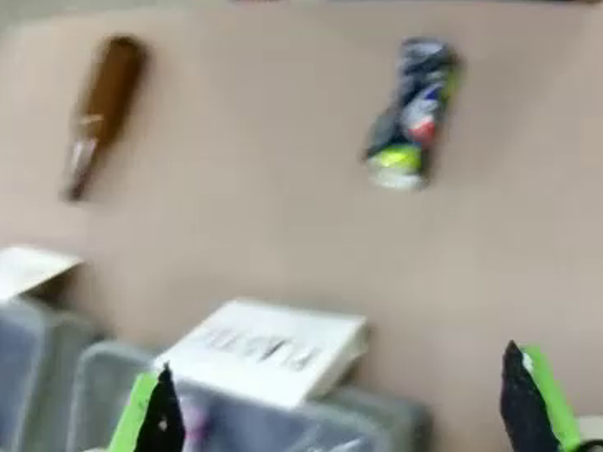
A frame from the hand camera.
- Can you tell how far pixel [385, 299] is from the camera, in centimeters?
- 47.8 cm
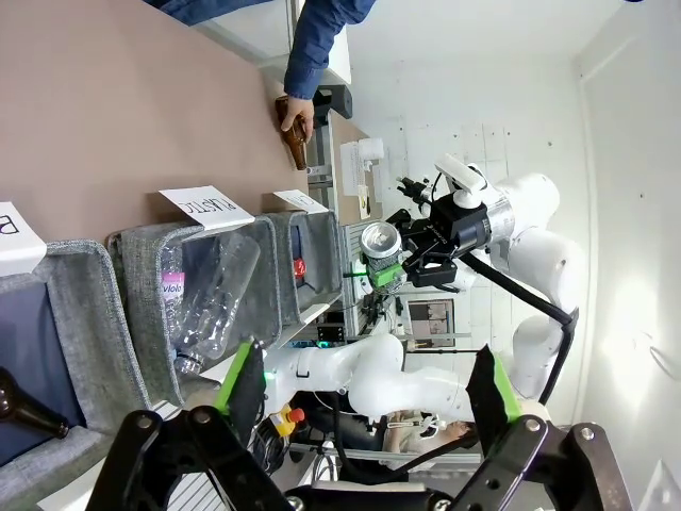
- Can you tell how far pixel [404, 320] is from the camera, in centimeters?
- 276.0 cm
